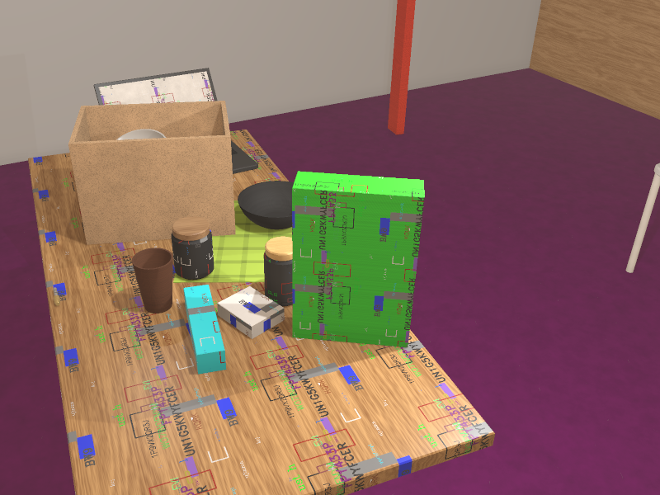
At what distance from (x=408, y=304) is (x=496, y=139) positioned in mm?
2992

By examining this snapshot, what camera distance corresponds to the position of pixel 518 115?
13.930 ft

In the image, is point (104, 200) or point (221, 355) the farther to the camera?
point (104, 200)

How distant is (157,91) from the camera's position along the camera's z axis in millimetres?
1804

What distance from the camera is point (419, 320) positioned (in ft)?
8.189

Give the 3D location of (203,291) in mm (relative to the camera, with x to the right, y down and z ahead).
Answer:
(-221, 77, 1223)

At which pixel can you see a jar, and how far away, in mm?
(278, 270), 1213 mm

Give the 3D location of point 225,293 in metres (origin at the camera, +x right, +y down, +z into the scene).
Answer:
(-0.193, 0.084, 1.291)

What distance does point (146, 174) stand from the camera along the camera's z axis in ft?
4.464

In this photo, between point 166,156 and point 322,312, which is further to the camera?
point 166,156

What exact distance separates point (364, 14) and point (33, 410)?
2.975 m

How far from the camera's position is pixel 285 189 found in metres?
1.563

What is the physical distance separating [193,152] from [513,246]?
190.8cm

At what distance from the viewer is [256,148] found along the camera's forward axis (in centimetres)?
184.8

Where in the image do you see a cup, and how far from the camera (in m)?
[154,278], 1.185 m

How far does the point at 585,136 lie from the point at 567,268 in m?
1.466

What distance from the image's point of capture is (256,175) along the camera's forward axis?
1.710 m

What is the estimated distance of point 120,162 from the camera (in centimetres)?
133.8
